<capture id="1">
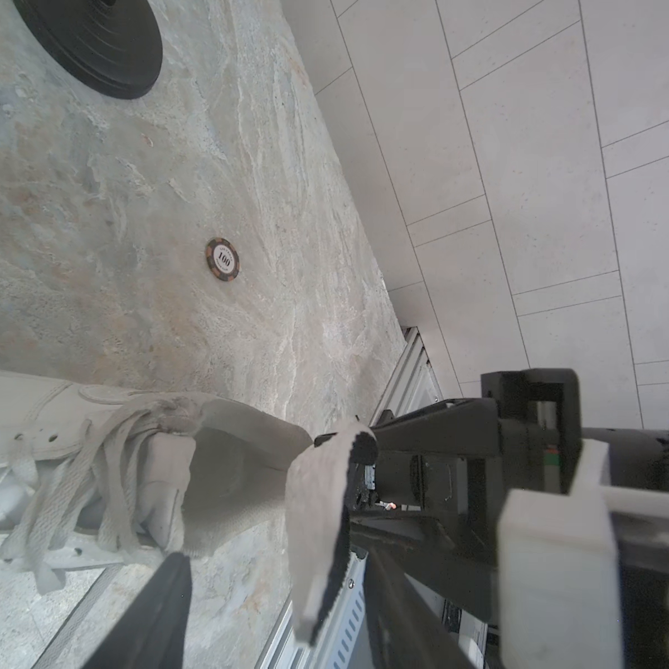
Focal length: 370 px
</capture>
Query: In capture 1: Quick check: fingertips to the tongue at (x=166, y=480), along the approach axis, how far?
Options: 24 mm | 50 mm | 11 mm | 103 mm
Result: 50 mm
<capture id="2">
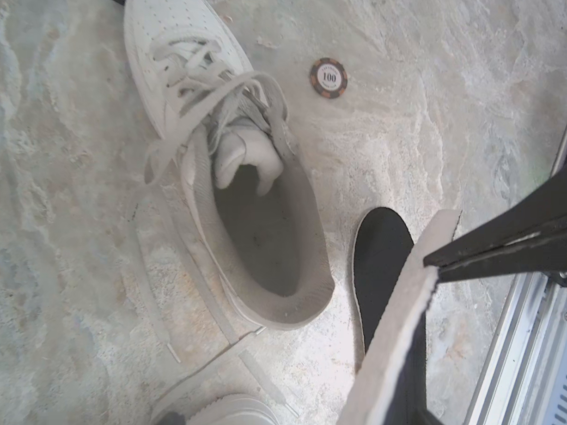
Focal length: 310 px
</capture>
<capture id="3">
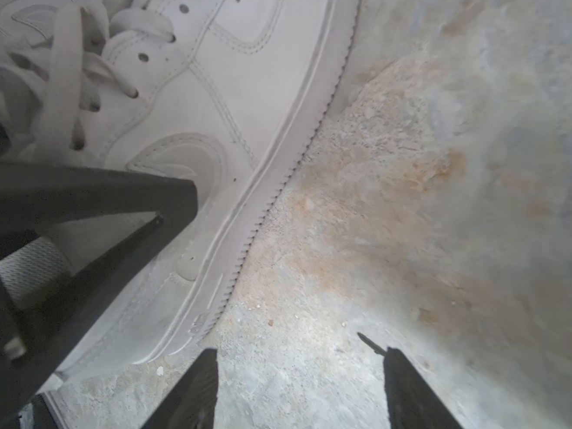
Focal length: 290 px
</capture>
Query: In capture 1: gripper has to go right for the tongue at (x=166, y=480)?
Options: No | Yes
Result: No
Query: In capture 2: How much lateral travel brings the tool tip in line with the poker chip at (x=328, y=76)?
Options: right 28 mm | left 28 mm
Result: right 28 mm
